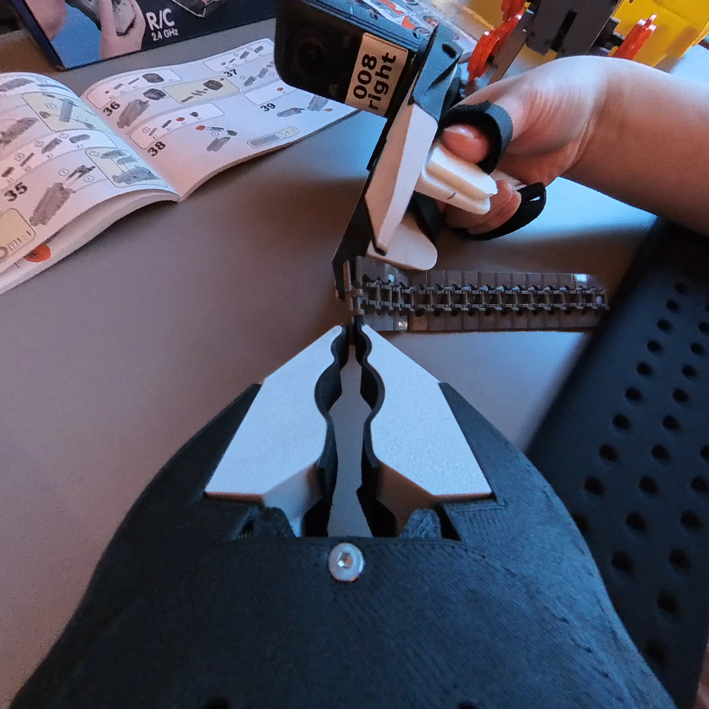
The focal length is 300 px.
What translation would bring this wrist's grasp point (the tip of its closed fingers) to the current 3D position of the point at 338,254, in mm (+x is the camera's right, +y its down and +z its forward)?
(-8, -38, 4)

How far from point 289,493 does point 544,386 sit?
184 millimetres

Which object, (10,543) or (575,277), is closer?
(10,543)

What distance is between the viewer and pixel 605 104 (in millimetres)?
187

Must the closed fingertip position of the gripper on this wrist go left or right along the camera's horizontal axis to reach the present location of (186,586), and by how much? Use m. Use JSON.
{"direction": "left", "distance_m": 0.026}

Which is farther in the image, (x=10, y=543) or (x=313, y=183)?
(x=313, y=183)

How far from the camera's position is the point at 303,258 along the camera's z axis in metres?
0.200

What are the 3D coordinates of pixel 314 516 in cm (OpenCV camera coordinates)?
(-2.0, 7.9, 14.5)

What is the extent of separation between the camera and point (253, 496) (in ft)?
0.210

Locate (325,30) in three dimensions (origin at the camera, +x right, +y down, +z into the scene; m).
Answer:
(-0.017, -0.187, 0.172)

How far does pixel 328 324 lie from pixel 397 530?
11.5cm

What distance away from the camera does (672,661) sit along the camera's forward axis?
12.5 centimetres

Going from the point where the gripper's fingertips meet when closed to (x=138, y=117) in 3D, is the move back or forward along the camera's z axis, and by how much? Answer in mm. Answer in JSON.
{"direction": "forward", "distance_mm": 64}

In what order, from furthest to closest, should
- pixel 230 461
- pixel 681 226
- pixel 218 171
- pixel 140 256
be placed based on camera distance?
pixel 681 226, pixel 218 171, pixel 140 256, pixel 230 461

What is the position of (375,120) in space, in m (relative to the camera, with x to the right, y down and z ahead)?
(0.019, -0.209, 0.266)

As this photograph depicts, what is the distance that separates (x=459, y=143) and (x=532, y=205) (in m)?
0.086

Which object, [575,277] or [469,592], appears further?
[575,277]

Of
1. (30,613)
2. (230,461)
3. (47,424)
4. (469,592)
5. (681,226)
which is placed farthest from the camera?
(681,226)

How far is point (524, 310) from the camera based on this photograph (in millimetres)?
203

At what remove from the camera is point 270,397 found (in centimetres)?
9.1

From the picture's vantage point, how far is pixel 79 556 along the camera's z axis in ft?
0.414

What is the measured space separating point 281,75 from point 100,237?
0.154 meters

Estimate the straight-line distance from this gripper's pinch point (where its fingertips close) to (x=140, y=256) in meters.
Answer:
0.142

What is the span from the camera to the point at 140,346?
0.533 ft

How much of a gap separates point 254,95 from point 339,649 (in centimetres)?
34.7

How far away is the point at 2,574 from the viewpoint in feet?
0.396

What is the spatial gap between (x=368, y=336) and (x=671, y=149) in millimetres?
252
